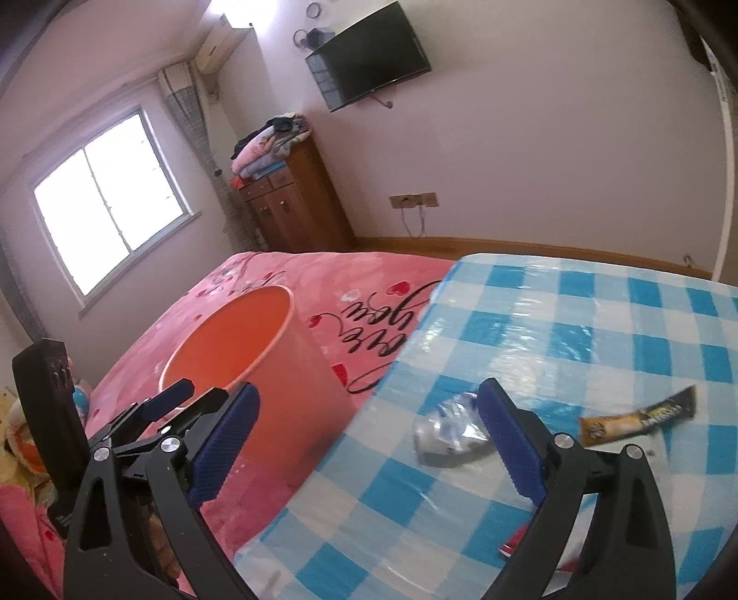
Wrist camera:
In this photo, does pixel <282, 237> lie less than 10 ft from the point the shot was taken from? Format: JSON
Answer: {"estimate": true}
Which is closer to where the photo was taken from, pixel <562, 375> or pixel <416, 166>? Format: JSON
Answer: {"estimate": "pixel <562, 375>"}
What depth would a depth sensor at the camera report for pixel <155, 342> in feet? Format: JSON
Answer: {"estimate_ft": 3.6}
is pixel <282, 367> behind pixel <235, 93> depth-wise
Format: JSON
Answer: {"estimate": false}
